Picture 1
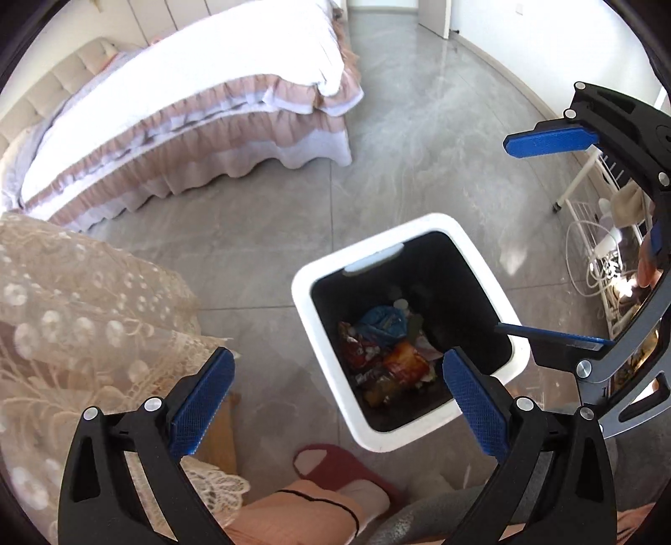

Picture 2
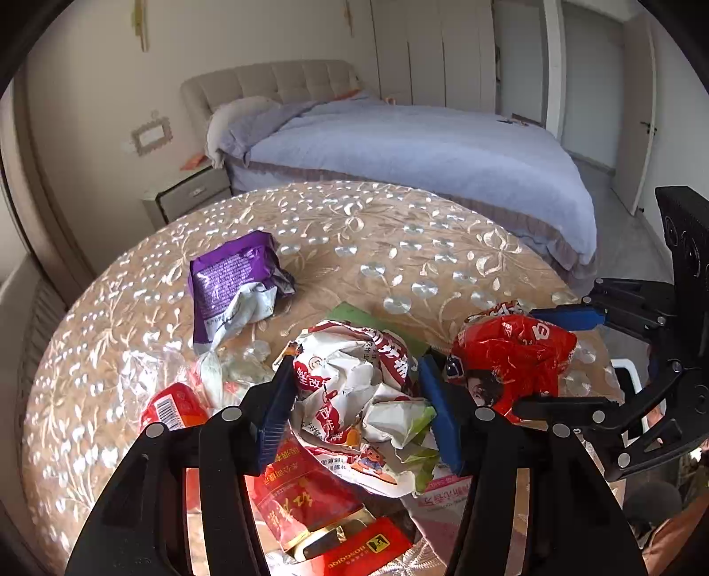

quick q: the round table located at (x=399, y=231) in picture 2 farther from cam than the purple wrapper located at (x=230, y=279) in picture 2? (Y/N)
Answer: Y
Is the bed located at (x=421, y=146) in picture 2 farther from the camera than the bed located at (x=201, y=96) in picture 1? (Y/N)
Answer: Y
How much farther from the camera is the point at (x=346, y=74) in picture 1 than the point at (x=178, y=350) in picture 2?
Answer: 183 millimetres
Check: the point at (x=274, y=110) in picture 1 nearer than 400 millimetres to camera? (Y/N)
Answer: N
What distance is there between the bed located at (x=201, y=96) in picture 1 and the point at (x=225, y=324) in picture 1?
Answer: Around 551 millimetres
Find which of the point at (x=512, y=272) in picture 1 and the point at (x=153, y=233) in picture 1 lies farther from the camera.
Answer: The point at (x=153, y=233) in picture 1
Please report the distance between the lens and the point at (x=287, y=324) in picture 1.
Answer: Around 557 millimetres
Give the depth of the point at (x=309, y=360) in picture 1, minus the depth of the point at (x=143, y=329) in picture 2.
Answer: 282 millimetres
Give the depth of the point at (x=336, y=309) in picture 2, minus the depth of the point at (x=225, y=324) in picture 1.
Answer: -365 millimetres
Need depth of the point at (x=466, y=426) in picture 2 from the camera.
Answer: Around 71 millimetres
